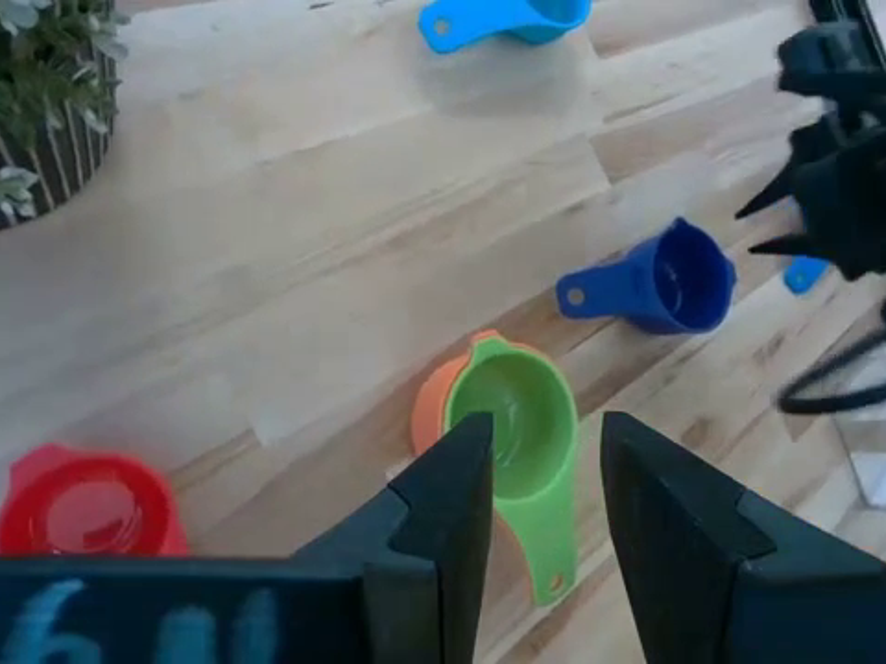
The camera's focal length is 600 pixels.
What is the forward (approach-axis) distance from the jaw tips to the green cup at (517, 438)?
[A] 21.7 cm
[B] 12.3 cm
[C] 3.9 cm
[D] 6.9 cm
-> A
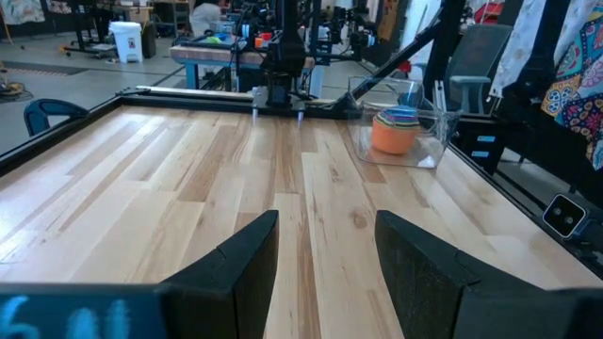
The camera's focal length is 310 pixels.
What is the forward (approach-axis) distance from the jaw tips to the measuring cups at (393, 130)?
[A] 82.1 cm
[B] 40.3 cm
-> B
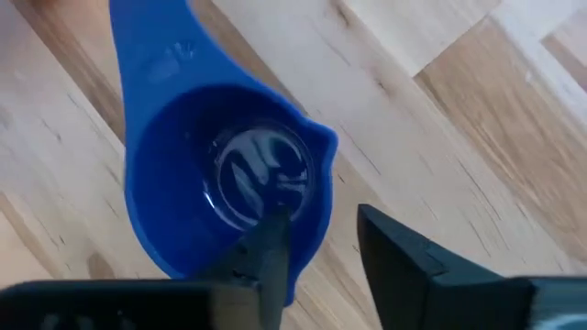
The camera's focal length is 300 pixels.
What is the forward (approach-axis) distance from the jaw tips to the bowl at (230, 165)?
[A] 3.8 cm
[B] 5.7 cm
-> A
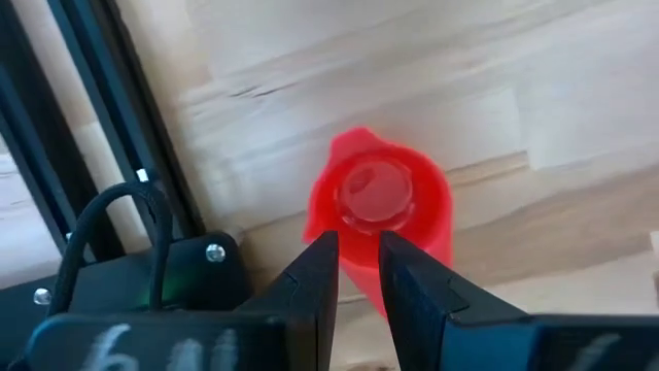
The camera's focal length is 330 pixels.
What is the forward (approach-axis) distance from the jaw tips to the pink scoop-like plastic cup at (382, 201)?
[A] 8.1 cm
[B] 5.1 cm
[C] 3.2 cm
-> B
